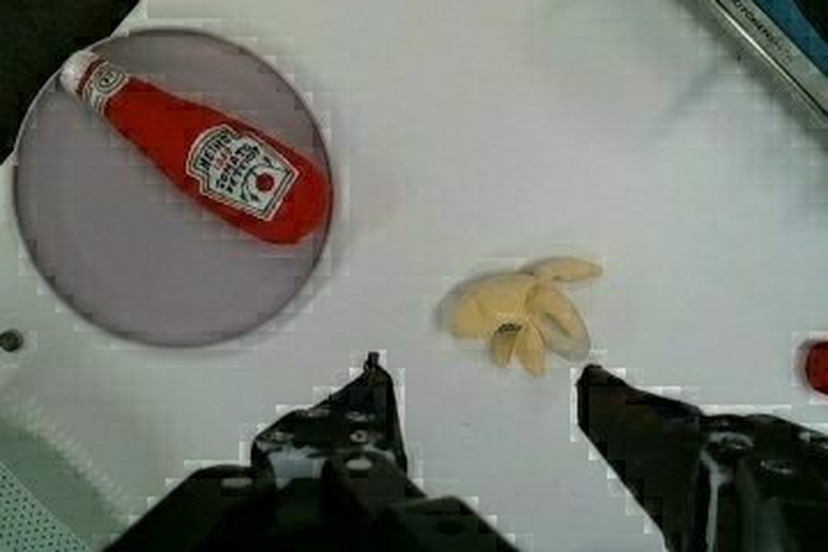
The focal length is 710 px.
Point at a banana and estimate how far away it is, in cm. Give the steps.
Pixel: (518, 311)
Opposite edges: (461, 303), (583, 321)
Size in pixels = √((583 - 461)² + (321 - 303)²) = 123 px
True size ≈ 9.6 cm
Depth = focal length × true size / size in pixels = 710 × 9.6 / 123 = 55.4 cm
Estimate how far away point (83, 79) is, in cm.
52.7
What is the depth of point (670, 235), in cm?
57.7
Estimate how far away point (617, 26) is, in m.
0.584
